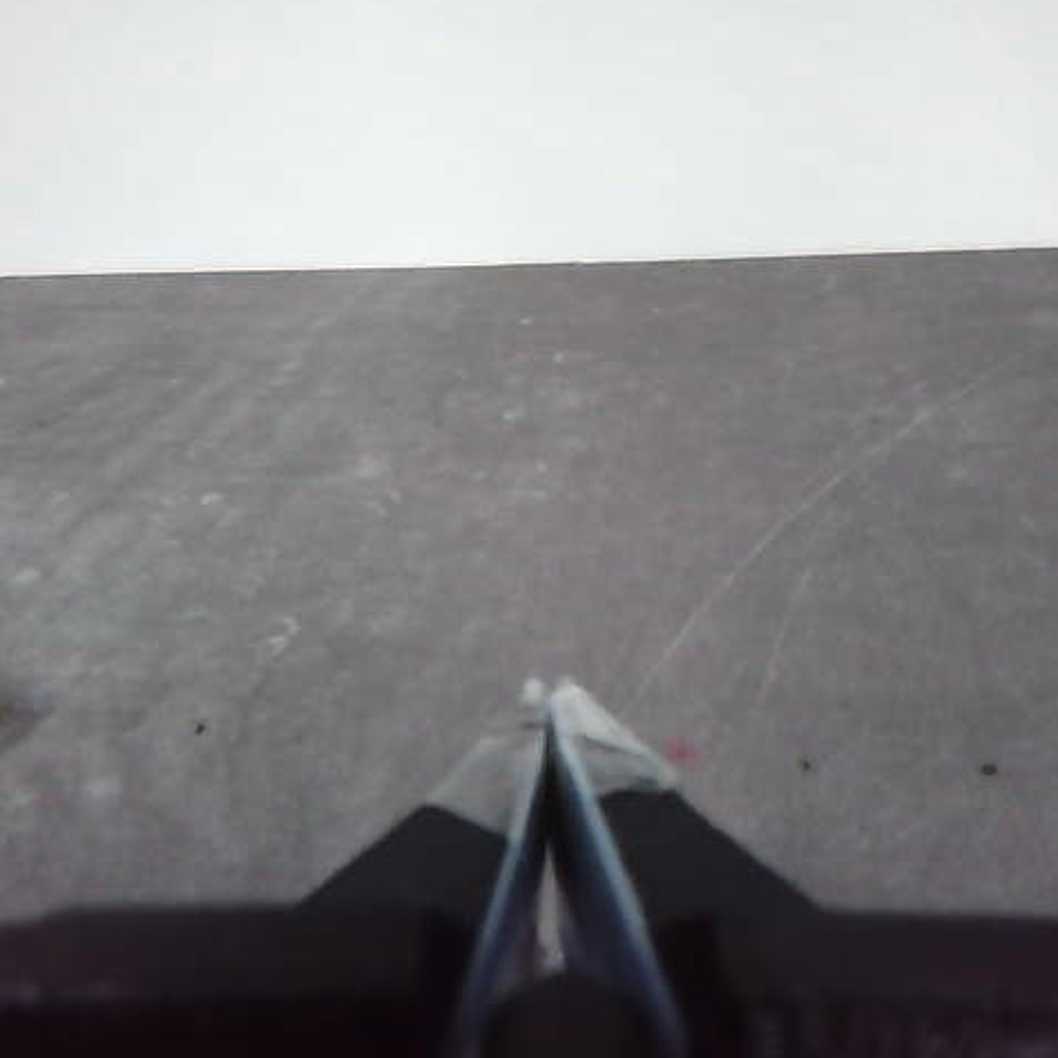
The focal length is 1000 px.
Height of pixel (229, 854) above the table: 0 inches
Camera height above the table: 9 inches
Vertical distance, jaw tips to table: 5 inches
